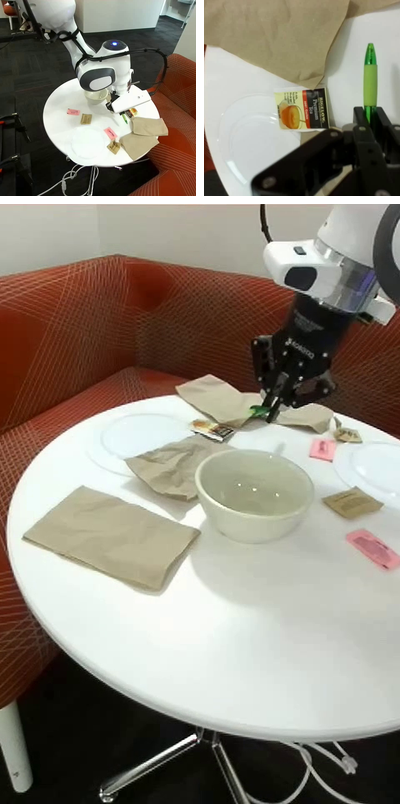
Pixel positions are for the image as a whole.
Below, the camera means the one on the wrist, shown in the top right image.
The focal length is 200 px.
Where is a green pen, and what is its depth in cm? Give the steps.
Position in the image: (370, 84)
Edges: (370, 43), (370, 122)
Size in pixels = 122 - 43 = 79 px
Physical size ≈ 6.2 cm
Depth = focal length * physical size / size in pixels = 200 * 6.2 / 79 = 15.7 cm
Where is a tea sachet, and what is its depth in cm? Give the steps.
Position in the image: (302, 109)
Edges: (300, 90), (303, 131)
Size in pixels = sqrt((303 - 300)^2 + (131 - 90)^2) = 41 px
Physical size ≈ 4.9 cm
Depth = focal length * physical size / size in pixels = 200 * 4.9 / 41 = 23.9 cm
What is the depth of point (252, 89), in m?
0.26
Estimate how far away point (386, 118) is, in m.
0.14
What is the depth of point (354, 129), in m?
0.13
